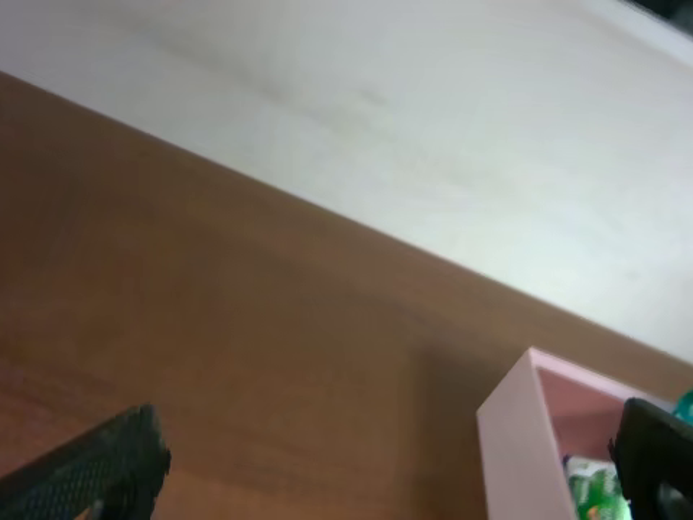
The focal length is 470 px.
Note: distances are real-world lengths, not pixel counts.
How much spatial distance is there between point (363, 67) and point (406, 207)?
19.1 cm

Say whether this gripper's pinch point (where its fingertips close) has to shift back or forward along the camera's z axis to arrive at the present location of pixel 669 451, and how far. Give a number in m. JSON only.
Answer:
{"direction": "back", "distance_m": 0.022}

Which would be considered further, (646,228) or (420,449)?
(646,228)

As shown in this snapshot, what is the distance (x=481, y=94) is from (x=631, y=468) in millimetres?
551

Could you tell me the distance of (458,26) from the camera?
20.98 inches

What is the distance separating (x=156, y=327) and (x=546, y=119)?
0.495m

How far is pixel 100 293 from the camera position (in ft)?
1.317

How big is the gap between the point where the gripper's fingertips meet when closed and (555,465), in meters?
0.268

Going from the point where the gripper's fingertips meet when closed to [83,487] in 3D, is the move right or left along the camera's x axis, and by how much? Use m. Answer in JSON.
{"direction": "left", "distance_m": 0.049}

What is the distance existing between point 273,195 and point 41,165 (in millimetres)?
251

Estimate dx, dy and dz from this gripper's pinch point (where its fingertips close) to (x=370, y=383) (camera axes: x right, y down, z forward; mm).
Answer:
(13, 78, 331)

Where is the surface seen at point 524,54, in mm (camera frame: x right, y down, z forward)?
(211, -244, 534)

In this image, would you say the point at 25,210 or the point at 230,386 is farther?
the point at 25,210

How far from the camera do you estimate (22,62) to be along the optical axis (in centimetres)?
63.4

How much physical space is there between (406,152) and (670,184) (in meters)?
0.354

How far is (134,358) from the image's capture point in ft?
1.193

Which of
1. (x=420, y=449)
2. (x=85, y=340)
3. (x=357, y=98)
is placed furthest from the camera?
(x=357, y=98)

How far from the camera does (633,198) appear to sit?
0.596 metres

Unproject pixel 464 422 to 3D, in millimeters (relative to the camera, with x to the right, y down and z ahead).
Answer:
(110, 152, 429)

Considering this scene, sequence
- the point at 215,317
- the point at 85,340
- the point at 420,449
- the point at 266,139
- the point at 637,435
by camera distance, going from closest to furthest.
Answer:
the point at 637,435 → the point at 85,340 → the point at 420,449 → the point at 215,317 → the point at 266,139

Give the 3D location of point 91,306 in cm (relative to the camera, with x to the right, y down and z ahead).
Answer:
(-19.9, 3.7, 38.8)

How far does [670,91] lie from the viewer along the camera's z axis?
0.526 metres

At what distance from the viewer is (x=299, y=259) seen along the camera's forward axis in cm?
54.4

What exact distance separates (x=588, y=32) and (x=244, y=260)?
466mm

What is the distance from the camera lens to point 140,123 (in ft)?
2.133

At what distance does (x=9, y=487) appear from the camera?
6.7 cm

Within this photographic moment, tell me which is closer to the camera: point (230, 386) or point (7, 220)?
point (230, 386)
